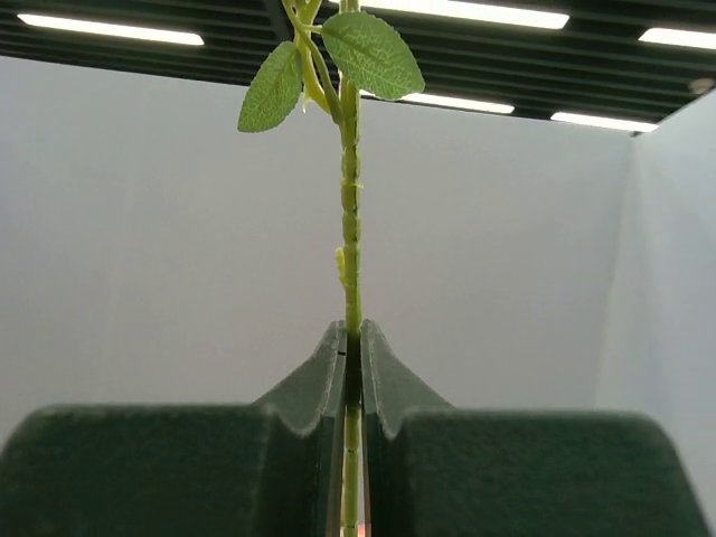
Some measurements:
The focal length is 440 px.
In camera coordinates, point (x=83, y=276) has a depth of seventy-three centimetres.
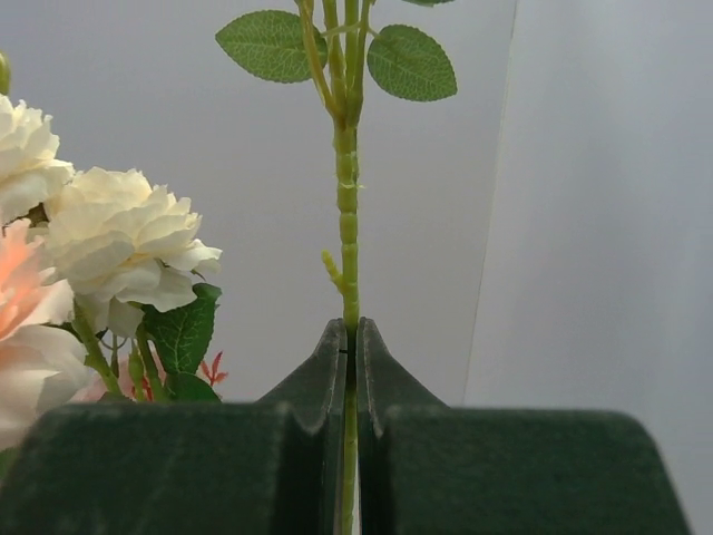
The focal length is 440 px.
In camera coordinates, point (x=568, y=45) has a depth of forty-five centimetres.
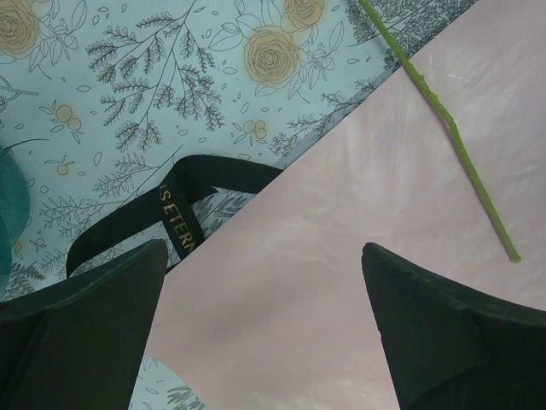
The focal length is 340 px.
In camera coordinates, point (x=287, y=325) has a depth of twenty-nine centimetres.
